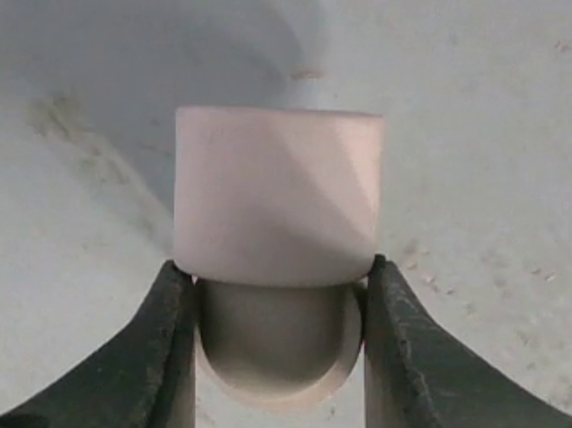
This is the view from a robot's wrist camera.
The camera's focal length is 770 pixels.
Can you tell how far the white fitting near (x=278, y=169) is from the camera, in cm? The distance between the lens and the white fitting near (x=278, y=169) is 12.5 cm.
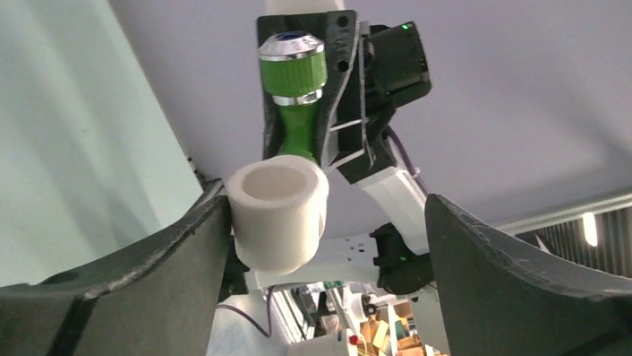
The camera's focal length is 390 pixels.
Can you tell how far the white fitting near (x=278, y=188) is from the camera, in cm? The distance between the lens and the white fitting near (x=278, y=188) is 14.8 cm.
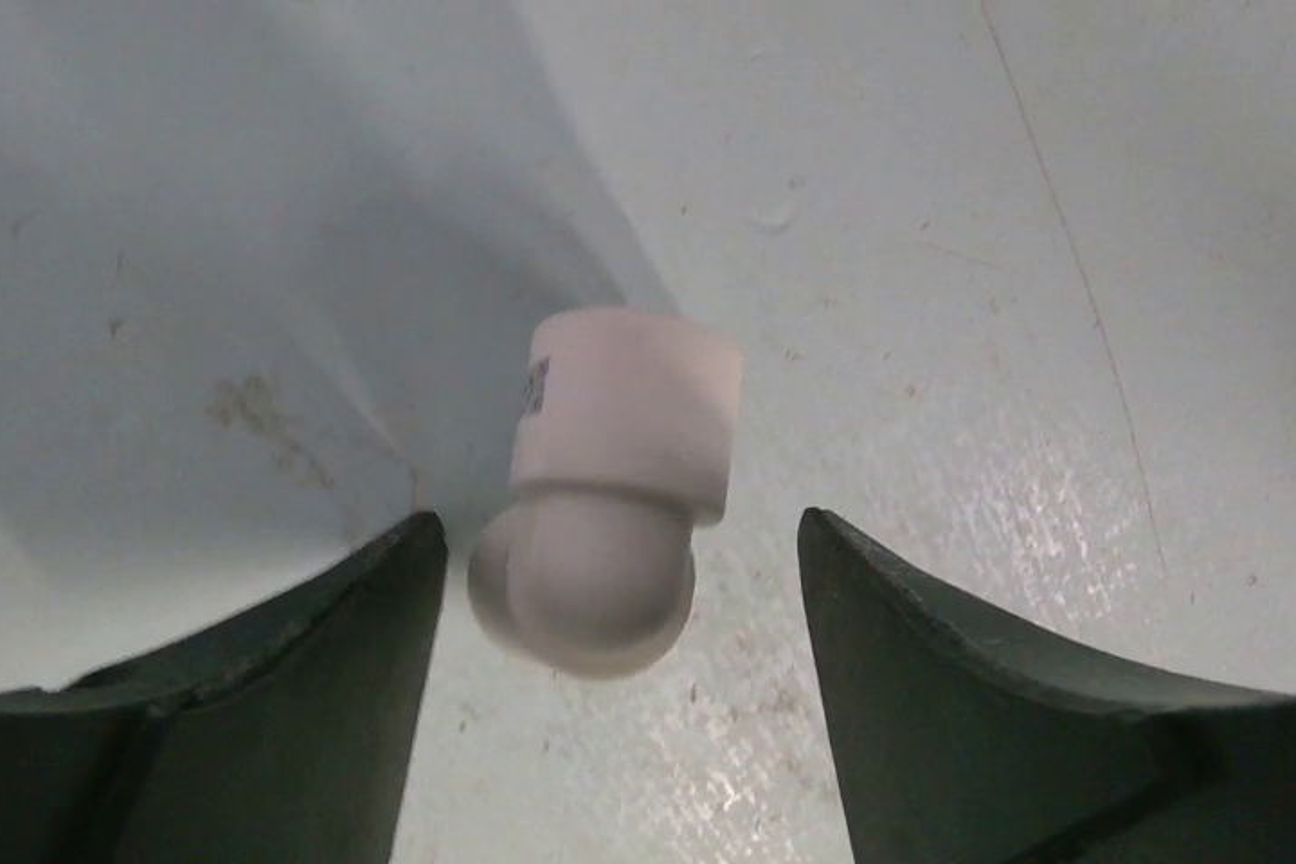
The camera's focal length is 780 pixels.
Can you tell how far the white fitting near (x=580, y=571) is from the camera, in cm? The distance between the lens and the white fitting near (x=580, y=571) is 11.9 cm.
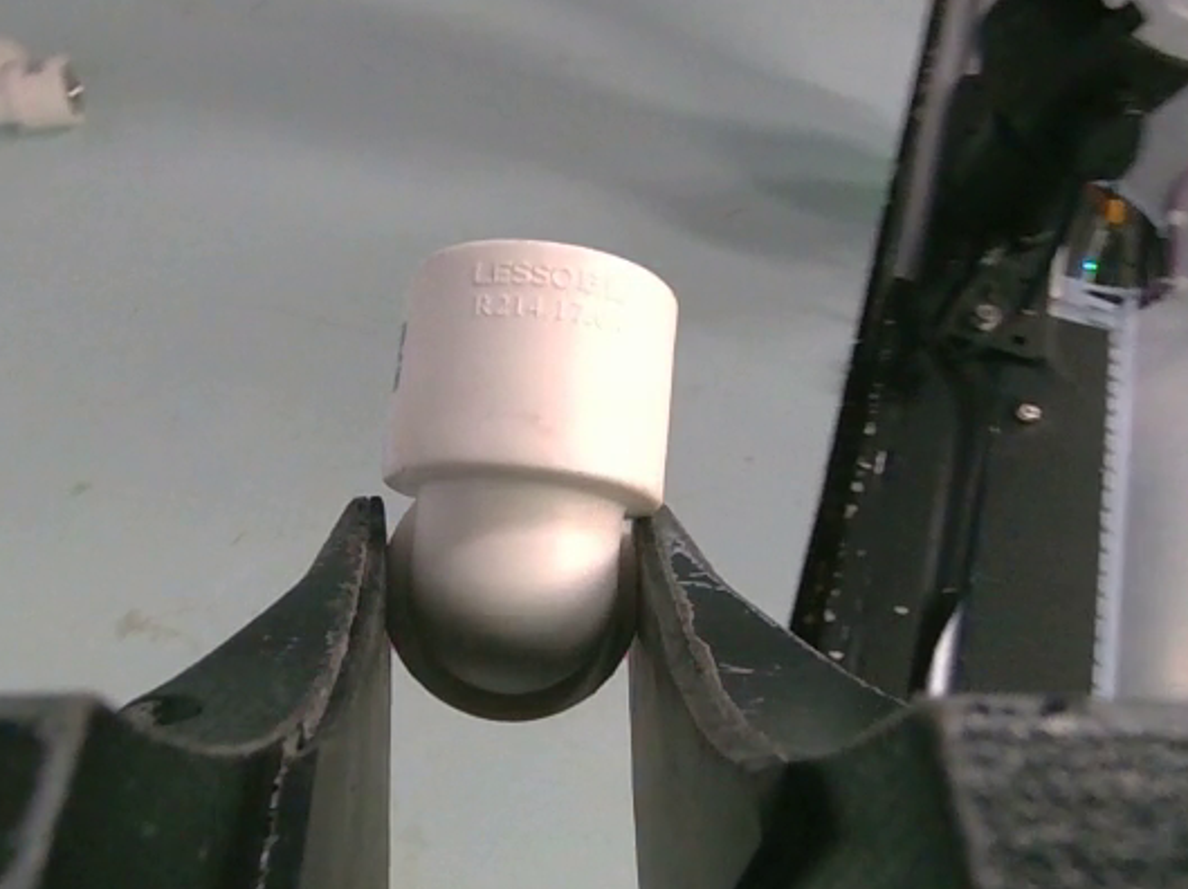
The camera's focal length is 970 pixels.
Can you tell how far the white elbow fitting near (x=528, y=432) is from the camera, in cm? The distance between the lens and the white elbow fitting near (x=528, y=432) is 11.4 cm.
